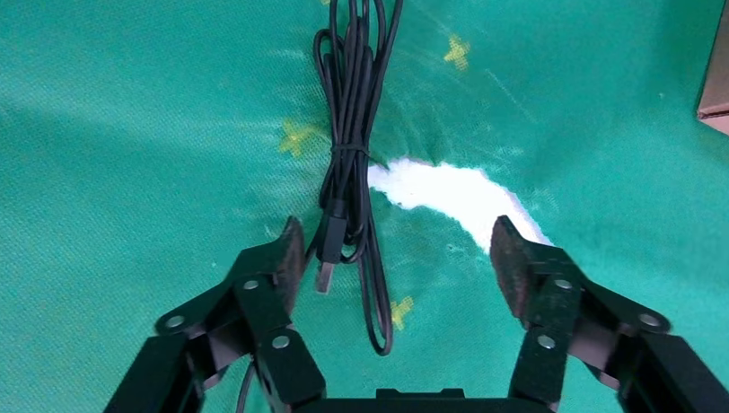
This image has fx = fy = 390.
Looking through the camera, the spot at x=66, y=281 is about 16 cm away.
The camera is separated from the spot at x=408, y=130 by 19 cm.
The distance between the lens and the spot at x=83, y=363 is 16 cm.
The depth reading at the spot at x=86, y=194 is 16 cm.
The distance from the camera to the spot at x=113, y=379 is 16 cm.
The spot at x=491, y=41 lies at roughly 20 cm from the camera.
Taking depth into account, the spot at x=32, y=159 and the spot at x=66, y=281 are 5 cm apart.
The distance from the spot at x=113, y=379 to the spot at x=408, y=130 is 17 cm.
